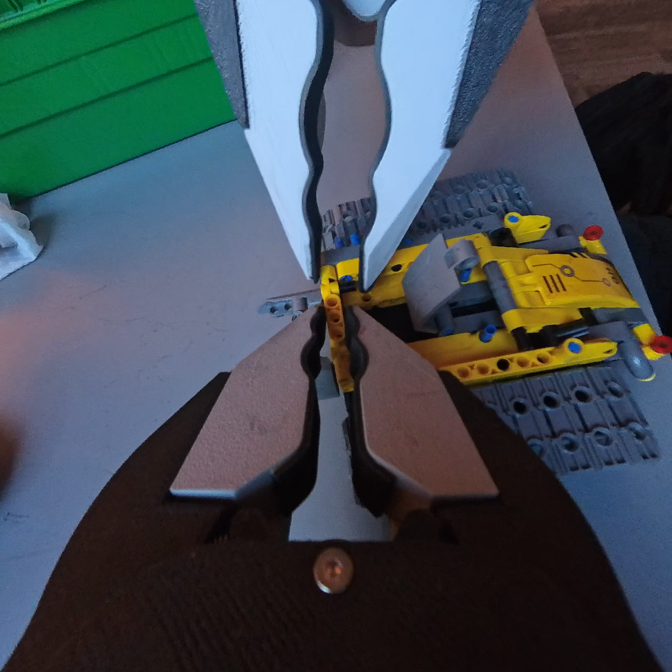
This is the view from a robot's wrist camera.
pixel x=364, y=179 vs pixel x=260, y=424 farther:
Pixel x=364, y=179
pixel x=612, y=472 depth:
6.2 in
depth reading for pixel x=453, y=194:
6.9 in
pixel x=260, y=424 → pixel x=612, y=472 length:
7.0 in
Euclidean distance pixel x=637, y=454 to pixel x=489, y=314:
2.9 in
pixel x=489, y=314 camera depth:
5.9 in
nearer to lens (pixel x=578, y=59 / pixel x=637, y=454):
Pixel x=637, y=454
distance pixel x=364, y=179 to pixel x=453, y=194:
3.9 in
